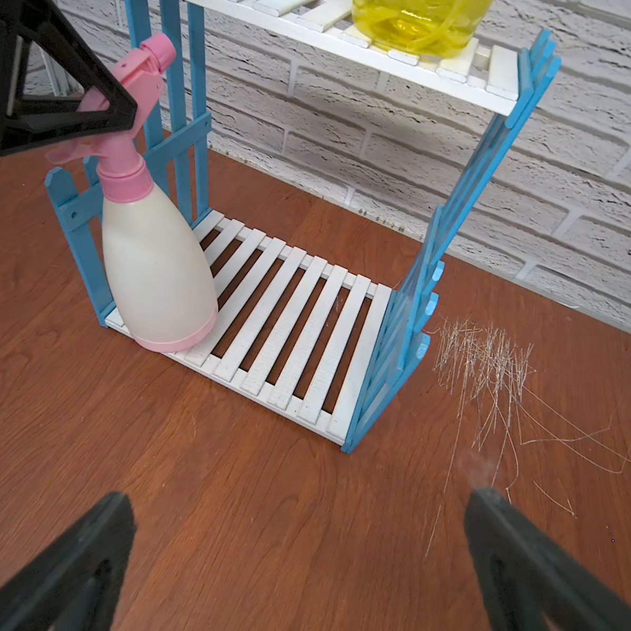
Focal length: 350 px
**Question:** Suppose the cream-white bottle near <153, 257> and the yellow bottle near <420, 27> switched positions. On which side of the cream-white bottle near <153, 257> would the yellow bottle near <420, 27> then be, right or left?
**Answer:** left

**Question:** If only the left half of the picture were kept, would the cream-white bottle near <153, 257> be cropped out?
**Answer:** no

**Question:** If the photo were read like a map with north at the top, which of the yellow bottle near <420, 27> or the cream-white bottle near <153, 257> would be further south?
**Answer:** the cream-white bottle

**Question:** Which way should the wrist camera pan, right or left, to push the yellow bottle near <420, 27> out of the image soonest?
**Answer:** left

